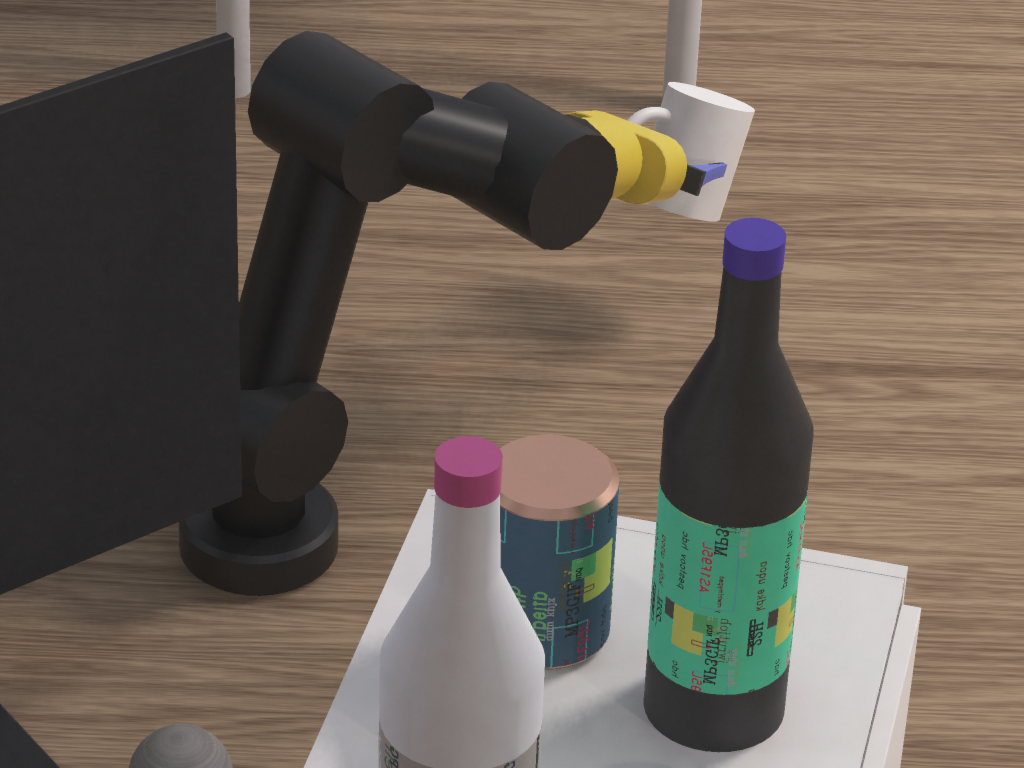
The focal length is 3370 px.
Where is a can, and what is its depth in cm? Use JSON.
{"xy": [560, 541], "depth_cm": 177.3}
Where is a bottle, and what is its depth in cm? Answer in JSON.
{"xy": [462, 637], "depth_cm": 150.9}
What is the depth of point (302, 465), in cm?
228.5
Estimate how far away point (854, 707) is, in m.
1.81
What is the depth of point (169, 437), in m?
2.14
